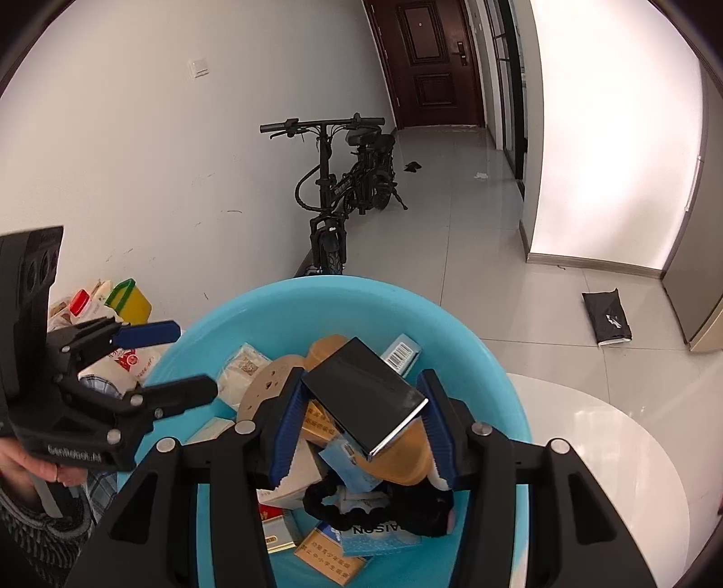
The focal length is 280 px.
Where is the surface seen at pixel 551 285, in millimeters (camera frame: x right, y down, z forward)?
(950, -90, 1135)

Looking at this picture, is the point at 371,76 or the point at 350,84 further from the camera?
the point at 371,76

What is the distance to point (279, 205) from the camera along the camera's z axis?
134.4 centimetres

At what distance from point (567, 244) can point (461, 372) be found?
4.696 ft

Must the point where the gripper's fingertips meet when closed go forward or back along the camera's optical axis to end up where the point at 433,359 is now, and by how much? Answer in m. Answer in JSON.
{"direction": "forward", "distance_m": 0.046}

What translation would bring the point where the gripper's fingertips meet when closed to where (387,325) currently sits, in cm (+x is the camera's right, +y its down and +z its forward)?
(1.9, -2.0, 7.5)

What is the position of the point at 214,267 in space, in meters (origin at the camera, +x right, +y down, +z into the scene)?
(-0.586, -0.142, 1.006)

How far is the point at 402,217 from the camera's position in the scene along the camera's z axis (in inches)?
70.48

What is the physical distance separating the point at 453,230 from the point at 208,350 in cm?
159.6

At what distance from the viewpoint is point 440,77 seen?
8.228ft

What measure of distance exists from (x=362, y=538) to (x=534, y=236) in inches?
56.52

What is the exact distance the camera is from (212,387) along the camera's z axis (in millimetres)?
134

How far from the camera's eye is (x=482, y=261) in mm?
1359

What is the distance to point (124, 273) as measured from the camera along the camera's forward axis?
63.4 centimetres

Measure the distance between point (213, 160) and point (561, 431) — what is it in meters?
1.268

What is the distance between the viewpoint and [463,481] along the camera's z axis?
63 mm

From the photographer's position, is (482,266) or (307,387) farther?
(482,266)

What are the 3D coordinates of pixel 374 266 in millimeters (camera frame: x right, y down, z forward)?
(81, -206, 1531)

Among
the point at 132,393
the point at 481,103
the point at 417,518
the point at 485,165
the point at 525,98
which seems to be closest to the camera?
the point at 132,393

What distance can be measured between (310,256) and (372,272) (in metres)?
0.424

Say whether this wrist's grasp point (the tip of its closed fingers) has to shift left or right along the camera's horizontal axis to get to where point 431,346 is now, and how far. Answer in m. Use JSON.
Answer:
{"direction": "right", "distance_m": 0.046}

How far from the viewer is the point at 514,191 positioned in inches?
68.08

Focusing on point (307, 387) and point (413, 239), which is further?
point (413, 239)

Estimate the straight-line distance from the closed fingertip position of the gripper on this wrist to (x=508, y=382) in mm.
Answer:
83

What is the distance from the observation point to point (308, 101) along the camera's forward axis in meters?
1.415

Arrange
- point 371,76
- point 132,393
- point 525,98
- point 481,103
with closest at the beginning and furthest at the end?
point 132,393, point 525,98, point 371,76, point 481,103

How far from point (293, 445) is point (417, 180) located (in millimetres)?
2339
